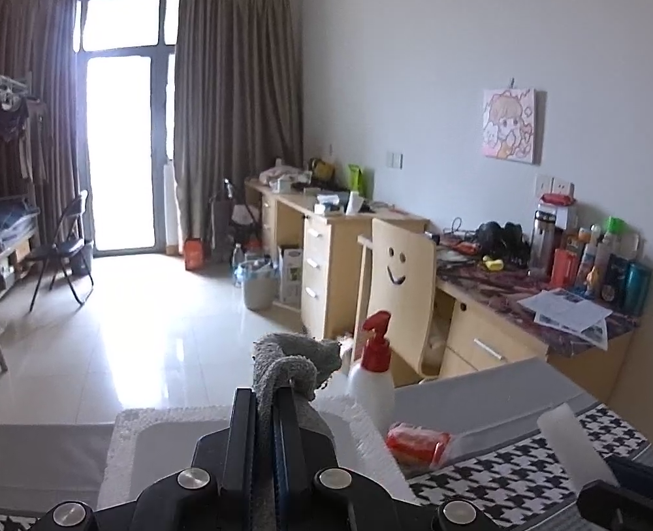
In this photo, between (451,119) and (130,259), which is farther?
(130,259)

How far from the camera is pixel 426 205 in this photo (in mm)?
2060

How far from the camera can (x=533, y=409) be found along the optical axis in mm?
528

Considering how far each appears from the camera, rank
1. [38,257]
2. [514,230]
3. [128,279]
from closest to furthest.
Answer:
[514,230], [38,257], [128,279]

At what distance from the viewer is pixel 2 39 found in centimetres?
228.5

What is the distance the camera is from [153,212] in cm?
349.9

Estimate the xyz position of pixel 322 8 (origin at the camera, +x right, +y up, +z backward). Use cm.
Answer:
(5.3, 218.5, -291.8)

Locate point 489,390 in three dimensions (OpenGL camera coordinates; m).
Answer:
(0.263, -0.189, -0.577)

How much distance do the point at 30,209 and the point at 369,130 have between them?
273.8cm

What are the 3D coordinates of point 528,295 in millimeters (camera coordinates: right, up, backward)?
(566, -72, -1016)

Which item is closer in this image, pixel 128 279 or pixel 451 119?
pixel 451 119

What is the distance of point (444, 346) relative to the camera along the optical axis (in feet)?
3.75

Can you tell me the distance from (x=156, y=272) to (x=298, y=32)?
260.2 cm

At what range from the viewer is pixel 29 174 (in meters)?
2.50

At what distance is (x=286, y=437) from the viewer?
0.283ft

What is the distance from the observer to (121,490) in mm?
170

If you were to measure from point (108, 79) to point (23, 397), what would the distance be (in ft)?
9.53

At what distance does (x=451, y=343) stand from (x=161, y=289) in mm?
2310

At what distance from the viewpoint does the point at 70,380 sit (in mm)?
1594

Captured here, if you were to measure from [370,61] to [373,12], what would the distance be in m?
0.34

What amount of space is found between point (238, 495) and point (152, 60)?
12.877ft

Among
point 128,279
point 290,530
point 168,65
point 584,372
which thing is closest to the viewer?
point 290,530

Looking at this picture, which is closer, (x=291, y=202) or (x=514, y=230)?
(x=514, y=230)
